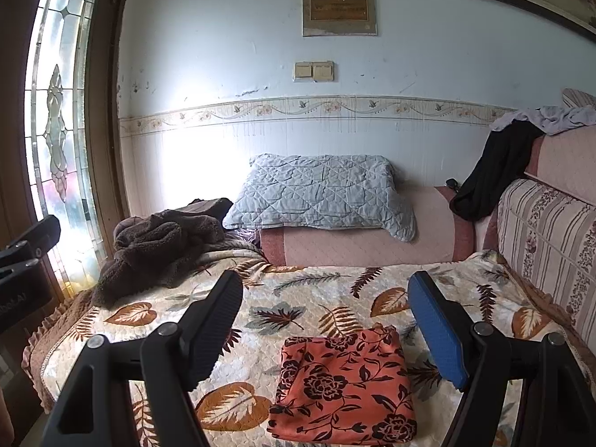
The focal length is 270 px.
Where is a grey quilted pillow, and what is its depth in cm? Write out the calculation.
Pixel: (286, 191)
Edge pixels: (242, 187), (403, 199)
Apparent span = √((403 - 242)² + (199 - 187)²) = 161 px
True span ≈ 58.6 cm
Distance from the camera = focal length × true span / apparent span = 270 × 58.6 / 161 = 98.3 cm
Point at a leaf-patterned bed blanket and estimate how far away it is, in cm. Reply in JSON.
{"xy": [286, 301], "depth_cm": 74.1}
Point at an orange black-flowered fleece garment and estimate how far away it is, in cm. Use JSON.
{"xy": [343, 390], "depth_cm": 39.7}
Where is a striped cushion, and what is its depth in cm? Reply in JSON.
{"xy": [536, 217], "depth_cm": 64.8}
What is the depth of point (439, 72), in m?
1.079
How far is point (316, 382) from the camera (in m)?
0.413
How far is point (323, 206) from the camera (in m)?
0.899
